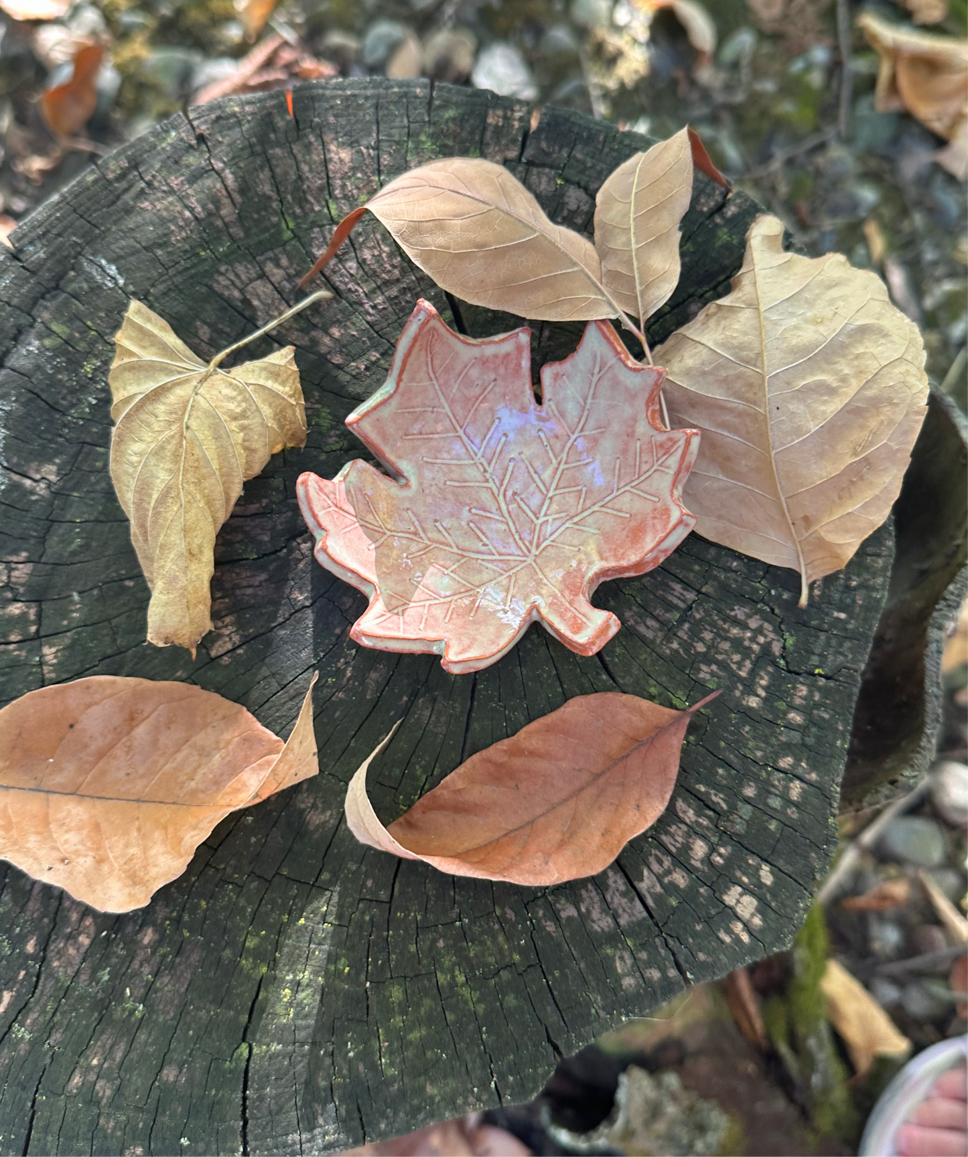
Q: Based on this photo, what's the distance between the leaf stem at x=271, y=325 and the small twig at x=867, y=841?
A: The small twig at x=867, y=841 lies at a distance from the leaf stem at x=271, y=325 of about 30.0 cm.
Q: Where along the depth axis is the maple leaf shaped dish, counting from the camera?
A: The distance from the camera to the maple leaf shaped dish is 26.2 cm.
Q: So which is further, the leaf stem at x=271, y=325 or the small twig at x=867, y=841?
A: Comparing the small twig at x=867, y=841 and the leaf stem at x=271, y=325, the more distant object is the small twig.
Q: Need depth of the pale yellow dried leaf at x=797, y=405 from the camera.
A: Looking through the camera, the pale yellow dried leaf at x=797, y=405 is about 24.2 cm away.
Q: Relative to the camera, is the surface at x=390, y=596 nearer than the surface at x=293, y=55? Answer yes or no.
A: yes
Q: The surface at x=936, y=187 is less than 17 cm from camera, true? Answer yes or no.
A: no
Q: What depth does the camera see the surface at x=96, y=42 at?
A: The surface at x=96, y=42 appears at a camera distance of 39.4 cm.
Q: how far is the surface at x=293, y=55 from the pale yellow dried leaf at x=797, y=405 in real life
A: The real-world distance between the pale yellow dried leaf at x=797, y=405 and the surface at x=293, y=55 is approximately 26.8 cm.
